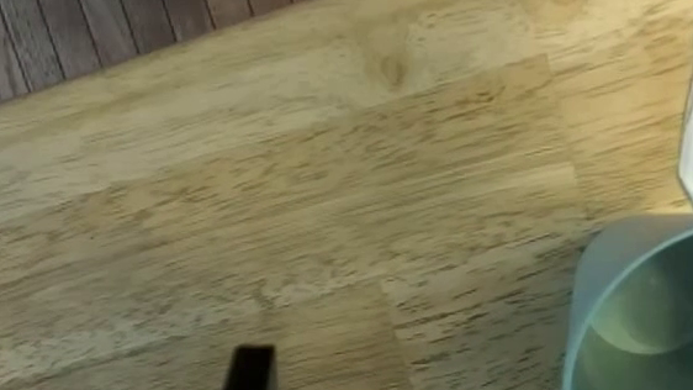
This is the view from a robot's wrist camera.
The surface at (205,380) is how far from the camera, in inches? Maybe 14.4 in.
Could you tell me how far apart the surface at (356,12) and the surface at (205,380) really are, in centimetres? Roughly 15.8 cm.
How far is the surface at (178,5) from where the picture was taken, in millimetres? Looks like 1285 mm.
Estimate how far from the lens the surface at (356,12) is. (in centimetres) Depth: 34.2 cm.
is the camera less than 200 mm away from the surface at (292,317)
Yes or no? no
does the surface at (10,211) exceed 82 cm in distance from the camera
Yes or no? no
